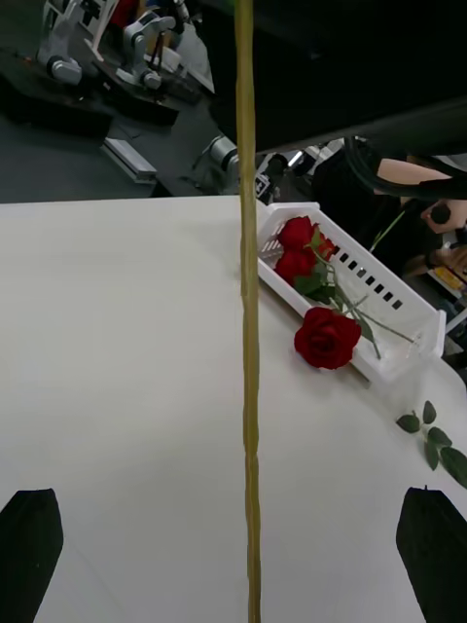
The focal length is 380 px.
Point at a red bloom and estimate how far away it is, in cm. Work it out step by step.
Location: (297, 232)
Opposite edges: (283, 246), (309, 220)
Apparent size = √((309 - 283)² + (246 - 220)²) = 37 px
Real size ≈ 7.3 cm
Depth = focal length · real size / apparent size = 380 · 7.3 / 37 = 75.0 cm
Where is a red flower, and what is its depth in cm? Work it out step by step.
Location: (321, 336)
Opposite edges: (314, 366), (339, 313)
Apparent size = √((339 - 314)² + (366 - 313)²) = 59 px
Real size ≈ 8.8 cm
Depth = focal length · real size / apparent size = 380 · 8.8 / 59 = 56.7 cm
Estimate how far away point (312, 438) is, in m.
0.467
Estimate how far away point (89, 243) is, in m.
0.505
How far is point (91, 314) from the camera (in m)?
0.417
